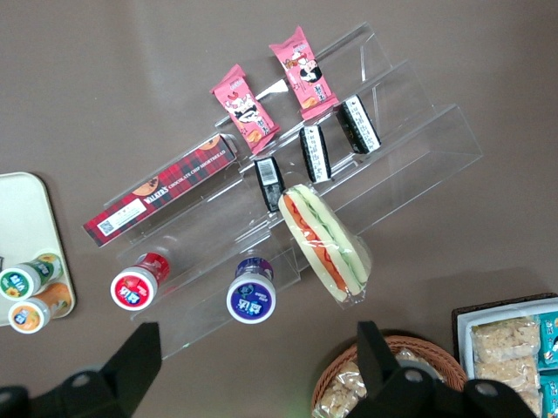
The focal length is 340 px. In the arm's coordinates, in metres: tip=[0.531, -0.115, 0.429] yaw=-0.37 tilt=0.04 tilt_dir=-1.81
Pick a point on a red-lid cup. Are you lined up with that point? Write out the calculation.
Red-lid cup: pixel (133, 287)
Spot straight below the gripper: (275, 212)
Error right in the picture ~ -0.182 m
Error up in the picture ~ -0.087 m
Picture right, in the arm's axes = (cos(yaw), sin(yaw)) = (cos(-0.37), sin(-0.37)) = (0.932, -0.362)
Picture up, in the arm's axes = (-sin(yaw), cos(yaw)) = (0.362, 0.932)
Move = error right * picture right + error up * picture up = -0.182 * (0.932, -0.362) + (-0.087) * (0.362, 0.932) = (-0.201, -0.015) m
Goal = tip + move = (0.531, -0.115) + (-0.201, -0.015) = (0.330, -0.130) m
Length of the move = sqrt((-0.201)**2 + (-0.015)**2) = 0.202 m
Lined up (within 0.02 m)? 0.202 >= 0.02, so no
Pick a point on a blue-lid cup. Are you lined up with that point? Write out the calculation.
Blue-lid cup: pixel (253, 297)
Spot straight below the gripper: (275, 212)
Error right in the picture ~ -0.025 m
Error up in the picture ~ -0.077 m
Picture right, in the arm's axes = (cos(yaw), sin(yaw)) = (cos(-0.37), sin(-0.37)) = (0.932, -0.362)
Picture up, in the arm's axes = (-sin(yaw), cos(yaw)) = (0.362, 0.932)
Move = error right * picture right + error up * picture up = -0.025 * (0.932, -0.362) + (-0.077) * (0.362, 0.932) = (-0.051, -0.063) m
Goal = tip + move = (0.531, -0.115) + (-0.051, -0.063) = (0.480, -0.178) m
Length of the move = sqrt((-0.051)**2 + (-0.063)**2) = 0.081 m
Lined up (within 0.02 m)? 0.081 >= 0.02, so no
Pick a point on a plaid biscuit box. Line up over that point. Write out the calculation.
Plaid biscuit box: pixel (161, 187)
Spot straight below the gripper: (275, 212)
Error right in the picture ~ -0.156 m
Error up in the picture ~ 0.035 m
Picture right, in the arm's axes = (cos(yaw), sin(yaw)) = (cos(-0.37), sin(-0.37)) = (0.932, -0.362)
Picture up, in the arm's axes = (-sin(yaw), cos(yaw)) = (0.362, 0.932)
Move = error right * picture right + error up * picture up = -0.156 * (0.932, -0.362) + 0.035 * (0.362, 0.932) = (-0.133, 0.089) m
Goal = tip + move = (0.531, -0.115) + (-0.133, 0.089) = (0.398, -0.026) m
Length of the move = sqrt((-0.133)**2 + 0.089**2) = 0.160 m
Lined up before the move (within 0.02 m)? 0.160 >= 0.02, so no
